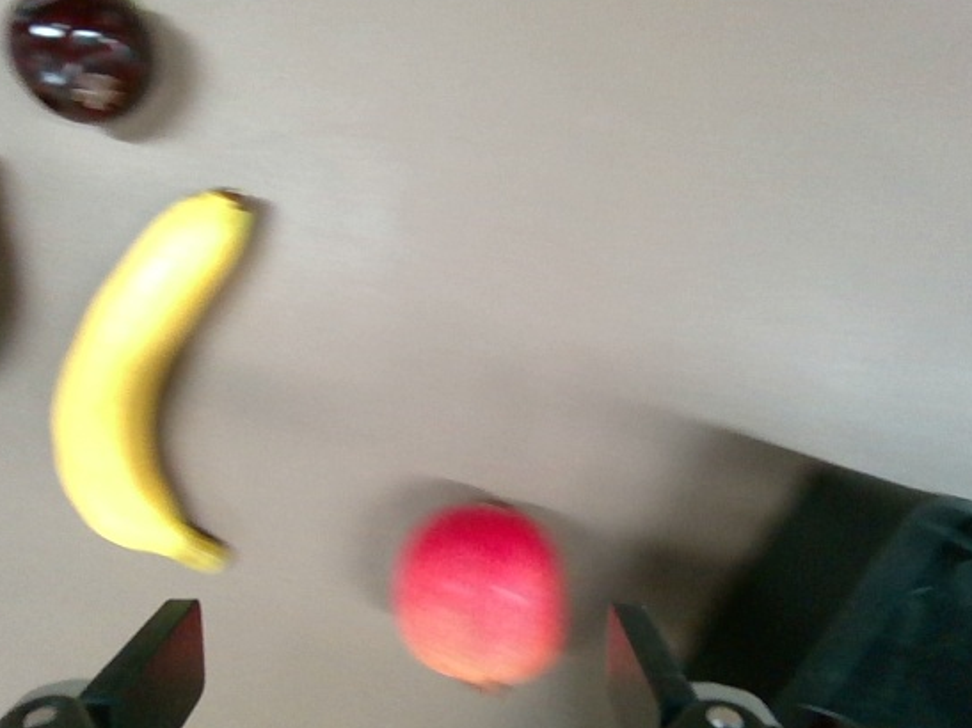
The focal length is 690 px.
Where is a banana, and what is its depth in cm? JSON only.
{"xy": [139, 396], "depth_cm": 33.4}
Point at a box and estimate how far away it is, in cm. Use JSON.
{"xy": [921, 638], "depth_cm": 33.9}
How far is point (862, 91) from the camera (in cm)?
31.3
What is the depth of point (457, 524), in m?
0.304
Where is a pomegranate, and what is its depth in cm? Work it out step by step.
Location: (478, 593)
Edges: (464, 504), (494, 686)
Apparent span = √((494 - 464)² + (686 - 504)²) = 184 px
Real span ≈ 7.8 cm
Depth = focal length × real span / apparent span = 690 × 7.8 / 184 = 29.2 cm
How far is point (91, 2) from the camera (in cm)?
29.2
